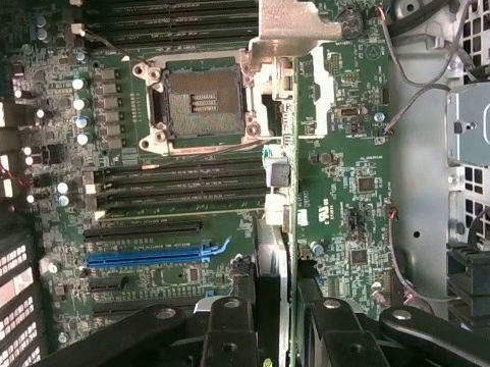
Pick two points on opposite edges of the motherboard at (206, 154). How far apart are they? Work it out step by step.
Physical size ≈ 28.5 cm
Edge pixels: (18, 171), (386, 138)
Size in the image = √((386 − 18)² + (171 − 138)²) = 369 px
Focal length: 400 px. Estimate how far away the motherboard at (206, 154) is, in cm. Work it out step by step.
Distance = focal length × physical size / size in the image = 400 × 28.5 / 369 = 30.9 cm
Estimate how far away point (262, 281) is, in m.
0.137
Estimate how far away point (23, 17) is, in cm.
29.8
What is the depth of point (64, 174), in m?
0.310
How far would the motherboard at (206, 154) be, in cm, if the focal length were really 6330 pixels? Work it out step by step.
Distance = focal length × physical size / size in the image = 6330 × 28.5 / 369 = 488.9 cm
